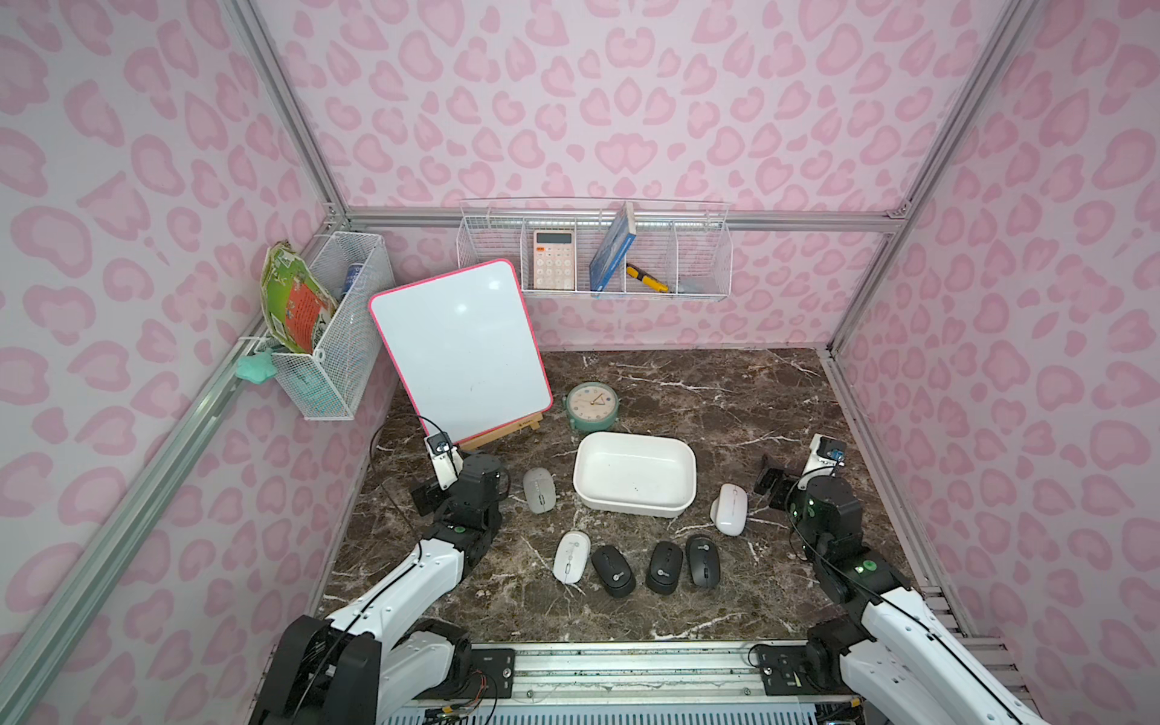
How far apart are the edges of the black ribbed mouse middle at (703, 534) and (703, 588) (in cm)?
9.8
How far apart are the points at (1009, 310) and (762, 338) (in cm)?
54.6
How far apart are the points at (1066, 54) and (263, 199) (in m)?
1.259
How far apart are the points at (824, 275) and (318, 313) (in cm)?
110.6
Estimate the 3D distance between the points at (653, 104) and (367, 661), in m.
0.929
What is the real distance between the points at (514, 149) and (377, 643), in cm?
84.5
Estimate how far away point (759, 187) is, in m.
0.943
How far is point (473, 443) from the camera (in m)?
0.984
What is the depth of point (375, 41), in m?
0.747
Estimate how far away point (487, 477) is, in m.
0.669
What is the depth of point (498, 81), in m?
0.799
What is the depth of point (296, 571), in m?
0.850
